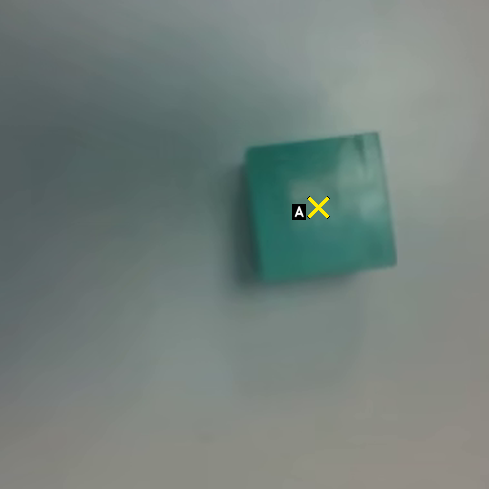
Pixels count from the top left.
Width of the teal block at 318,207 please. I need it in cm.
4.1 centimeters
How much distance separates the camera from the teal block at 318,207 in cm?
22.7 centimeters
